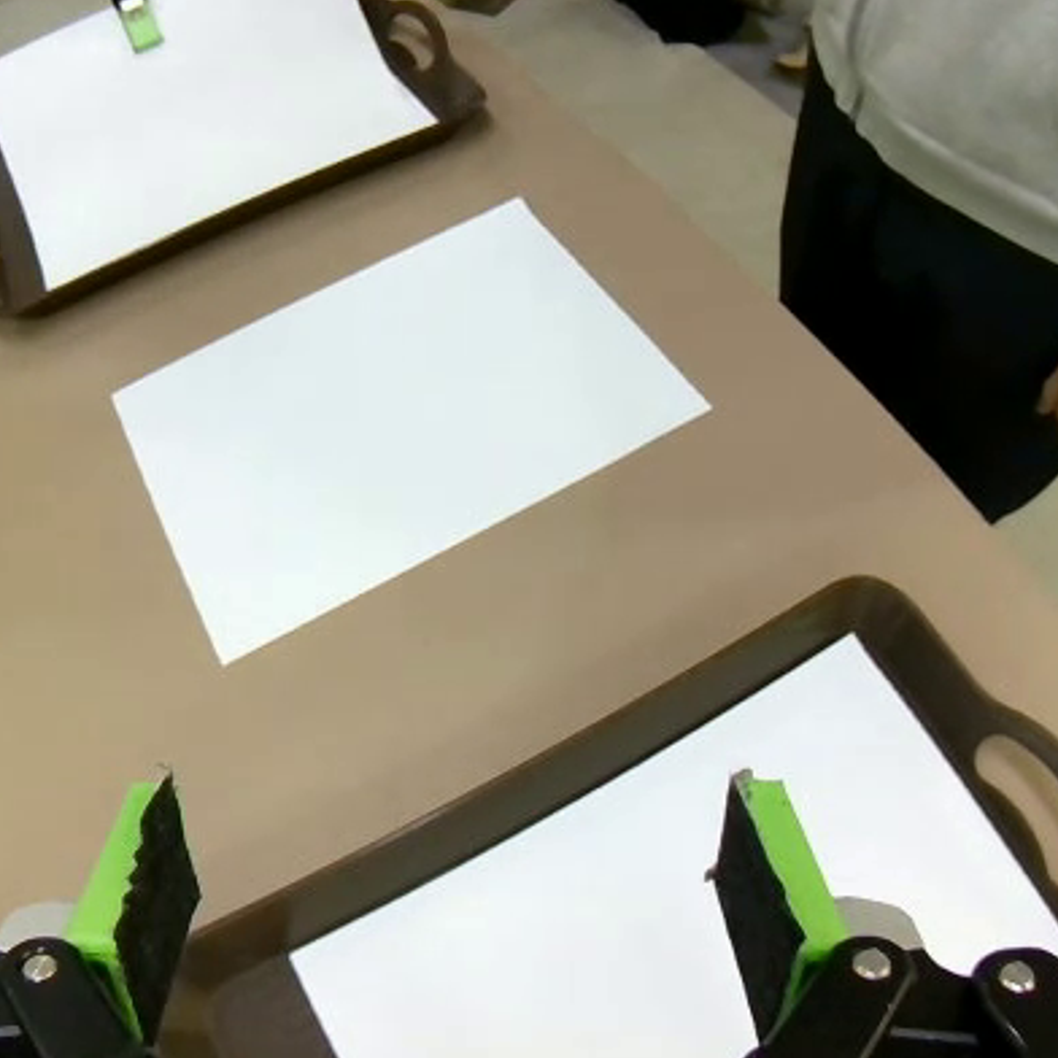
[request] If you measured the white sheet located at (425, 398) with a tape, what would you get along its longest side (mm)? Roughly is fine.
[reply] 292
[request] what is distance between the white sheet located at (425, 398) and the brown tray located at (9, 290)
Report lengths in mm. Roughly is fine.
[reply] 336
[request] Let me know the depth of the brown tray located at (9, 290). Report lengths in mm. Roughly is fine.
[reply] 645
